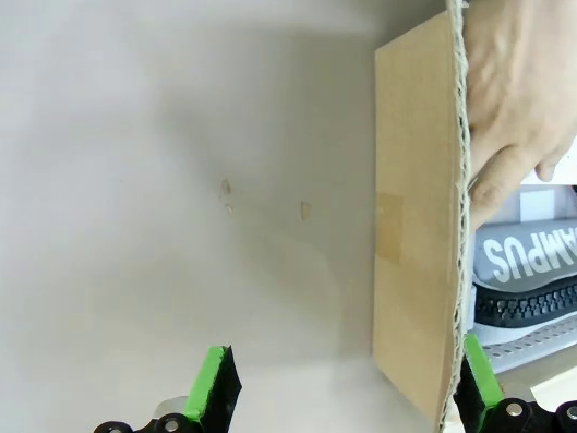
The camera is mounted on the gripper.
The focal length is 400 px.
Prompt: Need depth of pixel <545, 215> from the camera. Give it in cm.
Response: Roughly 33.3 cm.

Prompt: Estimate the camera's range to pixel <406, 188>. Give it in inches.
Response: Roughly 9.6 in.

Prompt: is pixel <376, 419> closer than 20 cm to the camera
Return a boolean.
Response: False

